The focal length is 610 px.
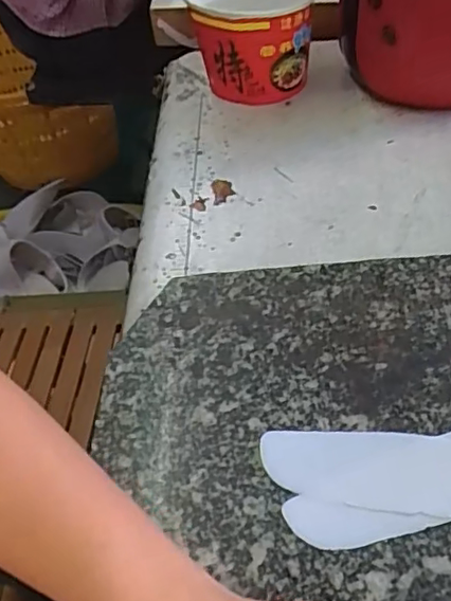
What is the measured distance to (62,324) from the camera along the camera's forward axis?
0.766m

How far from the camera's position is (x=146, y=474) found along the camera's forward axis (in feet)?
1.047

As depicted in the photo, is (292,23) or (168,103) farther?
(168,103)

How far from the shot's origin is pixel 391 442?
1.011 feet

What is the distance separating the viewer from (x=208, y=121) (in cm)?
57.3

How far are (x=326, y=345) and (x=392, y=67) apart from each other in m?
0.291

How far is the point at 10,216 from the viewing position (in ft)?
3.854

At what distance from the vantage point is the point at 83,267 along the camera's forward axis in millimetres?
1068

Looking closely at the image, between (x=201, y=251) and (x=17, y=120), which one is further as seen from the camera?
(x=17, y=120)

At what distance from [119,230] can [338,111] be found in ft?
2.086

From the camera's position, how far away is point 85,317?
2.512 ft

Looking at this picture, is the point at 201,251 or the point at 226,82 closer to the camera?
the point at 201,251

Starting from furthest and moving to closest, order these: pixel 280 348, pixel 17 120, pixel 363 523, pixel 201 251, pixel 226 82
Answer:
1. pixel 17 120
2. pixel 226 82
3. pixel 201 251
4. pixel 280 348
5. pixel 363 523

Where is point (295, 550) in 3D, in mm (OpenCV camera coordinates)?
(33, 118, 280)

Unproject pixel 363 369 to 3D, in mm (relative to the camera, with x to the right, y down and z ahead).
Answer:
(80, 40, 344)

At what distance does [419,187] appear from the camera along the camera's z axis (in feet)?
1.549

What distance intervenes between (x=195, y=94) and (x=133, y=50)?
48.0cm

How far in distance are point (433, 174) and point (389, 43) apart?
12.2cm

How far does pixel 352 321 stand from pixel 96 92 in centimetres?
90.1

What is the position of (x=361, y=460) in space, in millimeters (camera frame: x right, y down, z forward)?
(70, 83, 303)

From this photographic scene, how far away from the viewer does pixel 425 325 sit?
0.358 m

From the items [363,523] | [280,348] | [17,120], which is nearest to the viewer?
[363,523]

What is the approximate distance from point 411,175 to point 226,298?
20.4 cm
